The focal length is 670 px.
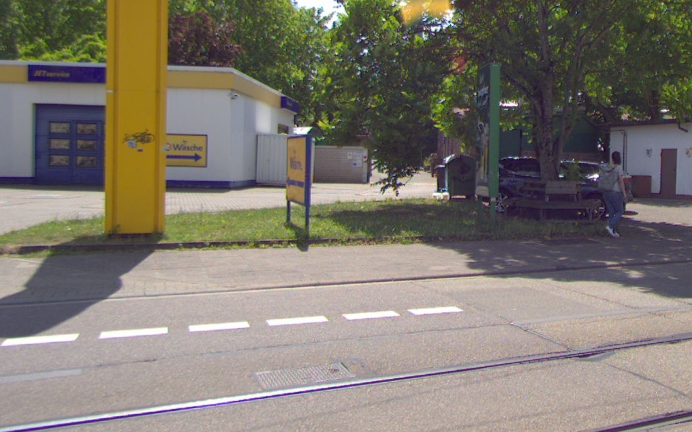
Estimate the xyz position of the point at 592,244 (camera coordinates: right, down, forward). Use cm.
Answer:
(440, 51, 1148)

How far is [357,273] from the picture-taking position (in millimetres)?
8993

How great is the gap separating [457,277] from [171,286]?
3.43 m

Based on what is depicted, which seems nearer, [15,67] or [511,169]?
[511,169]

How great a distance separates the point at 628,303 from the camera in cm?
675

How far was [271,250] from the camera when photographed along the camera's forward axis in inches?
418

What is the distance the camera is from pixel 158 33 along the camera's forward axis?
1134 centimetres

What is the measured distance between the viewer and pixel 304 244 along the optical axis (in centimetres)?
1118

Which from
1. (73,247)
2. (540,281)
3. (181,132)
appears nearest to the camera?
(540,281)

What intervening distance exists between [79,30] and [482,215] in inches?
1341

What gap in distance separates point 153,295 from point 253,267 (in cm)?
182

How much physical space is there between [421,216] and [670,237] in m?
5.02

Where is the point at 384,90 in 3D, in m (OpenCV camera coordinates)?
(0.85, -2.64, 14.59)

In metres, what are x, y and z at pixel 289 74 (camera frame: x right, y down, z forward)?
(-3.75, -9.44, 47.33)

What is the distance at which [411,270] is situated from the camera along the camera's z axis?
9201 millimetres

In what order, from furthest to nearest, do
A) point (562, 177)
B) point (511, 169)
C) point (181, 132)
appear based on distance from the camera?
1. point (181, 132)
2. point (511, 169)
3. point (562, 177)

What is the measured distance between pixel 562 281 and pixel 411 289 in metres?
1.96

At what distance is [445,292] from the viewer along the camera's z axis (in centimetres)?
756

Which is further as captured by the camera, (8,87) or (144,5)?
(8,87)

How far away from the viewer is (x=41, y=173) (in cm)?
2804

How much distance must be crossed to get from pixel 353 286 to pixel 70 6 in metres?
52.9

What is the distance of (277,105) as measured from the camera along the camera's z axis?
3613 cm

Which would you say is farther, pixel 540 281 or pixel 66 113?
pixel 66 113
